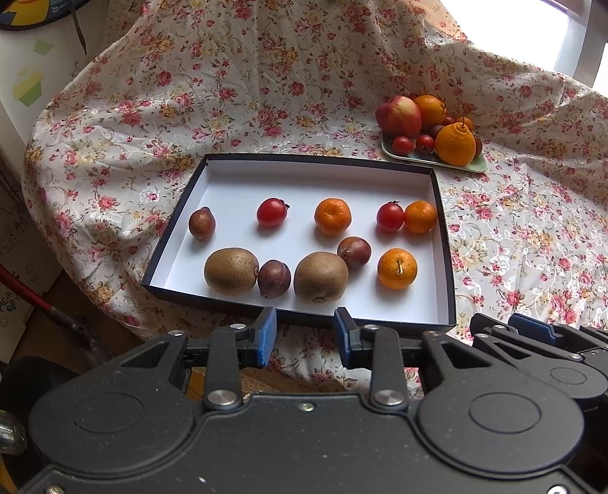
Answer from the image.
Where, left or right, would the small mandarin at pixel (420, 217) be in a top-bottom flipped copy of the picture? Right.
After swapping the positions of the plum and the small mandarin at pixel (420, 217) in an editor, which side of the small mandarin at pixel (420, 217) is the plum on, right or left? Right.
